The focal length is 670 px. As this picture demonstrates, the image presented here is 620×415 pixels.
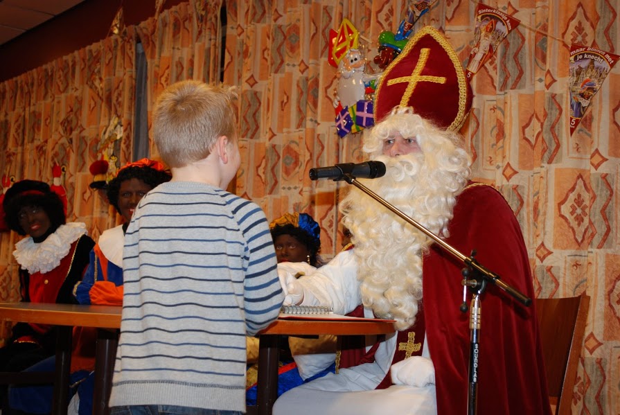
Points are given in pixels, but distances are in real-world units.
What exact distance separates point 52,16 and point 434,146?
694cm

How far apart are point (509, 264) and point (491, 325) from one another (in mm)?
241

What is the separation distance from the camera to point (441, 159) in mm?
2838

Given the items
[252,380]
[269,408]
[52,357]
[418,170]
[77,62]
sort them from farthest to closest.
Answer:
[77,62] → [52,357] → [252,380] → [418,170] → [269,408]

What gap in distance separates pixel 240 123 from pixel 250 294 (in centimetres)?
404

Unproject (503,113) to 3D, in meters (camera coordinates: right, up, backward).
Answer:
(1.15, 0.56, -3.98)

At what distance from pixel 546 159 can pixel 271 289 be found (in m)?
2.41

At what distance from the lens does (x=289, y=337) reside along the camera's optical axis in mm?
3299

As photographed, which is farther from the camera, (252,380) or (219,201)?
(252,380)

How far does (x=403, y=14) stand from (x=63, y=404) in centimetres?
315

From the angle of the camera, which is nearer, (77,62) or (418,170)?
(418,170)

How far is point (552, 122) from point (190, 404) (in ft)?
9.26

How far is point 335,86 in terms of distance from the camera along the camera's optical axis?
4934mm

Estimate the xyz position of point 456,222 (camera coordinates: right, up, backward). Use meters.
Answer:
(0.60, -0.06, -2.72)

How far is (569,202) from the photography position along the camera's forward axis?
11.8 ft

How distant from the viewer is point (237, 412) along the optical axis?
5.82ft

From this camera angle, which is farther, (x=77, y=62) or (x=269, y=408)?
(x=77, y=62)

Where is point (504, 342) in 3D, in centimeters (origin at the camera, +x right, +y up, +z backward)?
(69, -48, -237)

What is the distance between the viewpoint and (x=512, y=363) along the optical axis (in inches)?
92.6

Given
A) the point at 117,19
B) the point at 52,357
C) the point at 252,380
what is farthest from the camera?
the point at 117,19

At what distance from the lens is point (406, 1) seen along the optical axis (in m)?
4.46

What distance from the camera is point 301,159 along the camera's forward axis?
5152 millimetres

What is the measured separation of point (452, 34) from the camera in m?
4.18
